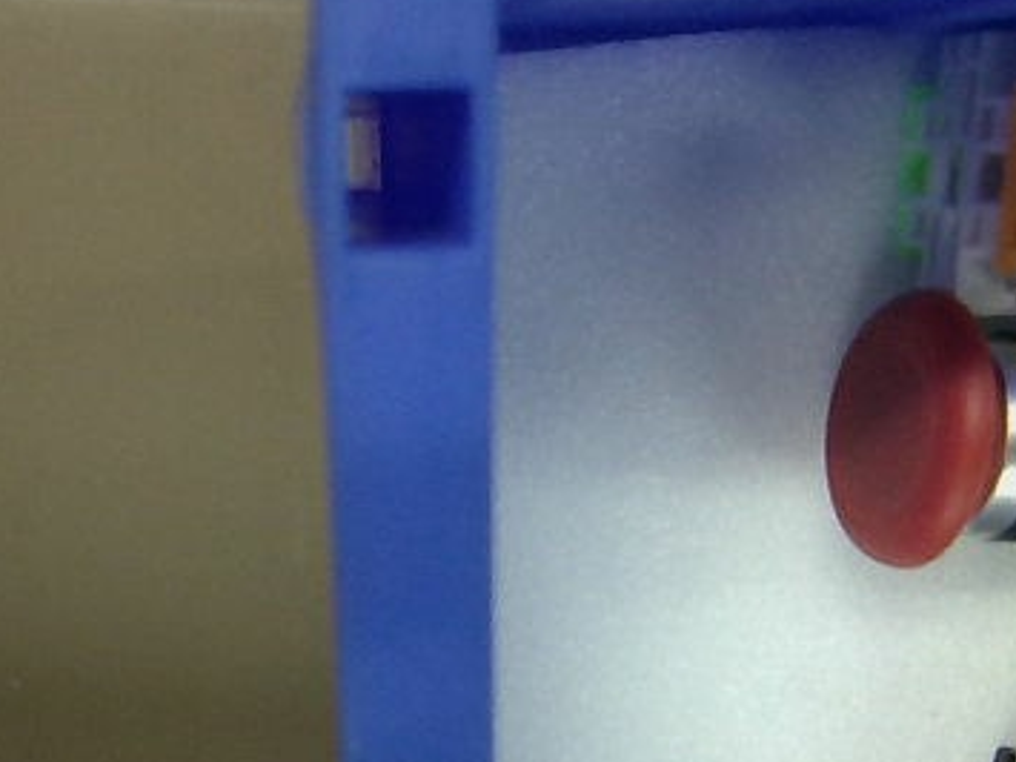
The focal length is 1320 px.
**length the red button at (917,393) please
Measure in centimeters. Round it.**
Best guess, 4cm.

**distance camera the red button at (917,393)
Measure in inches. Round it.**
8in.

